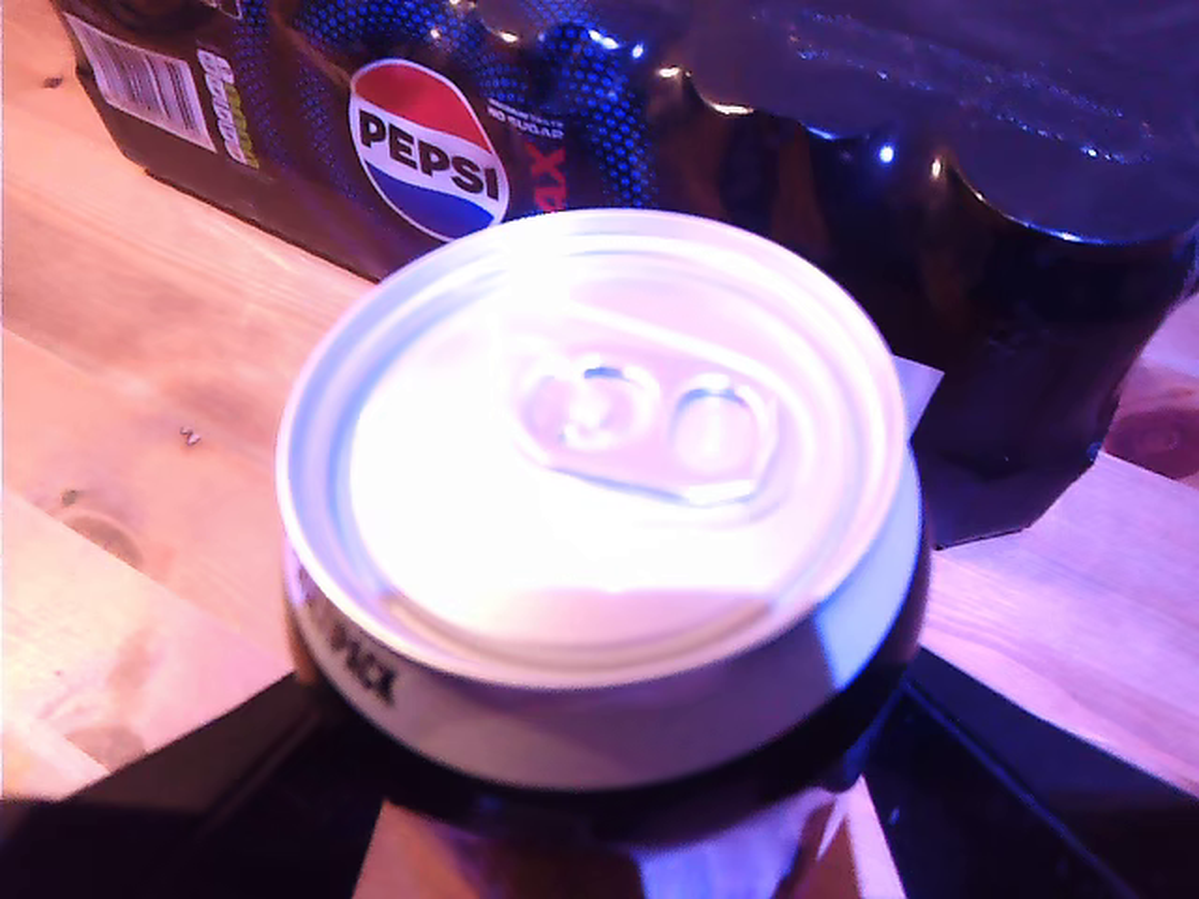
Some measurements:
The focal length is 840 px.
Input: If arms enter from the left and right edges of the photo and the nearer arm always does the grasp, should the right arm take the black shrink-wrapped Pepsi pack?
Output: Yes.
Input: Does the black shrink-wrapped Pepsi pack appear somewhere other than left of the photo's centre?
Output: Yes.
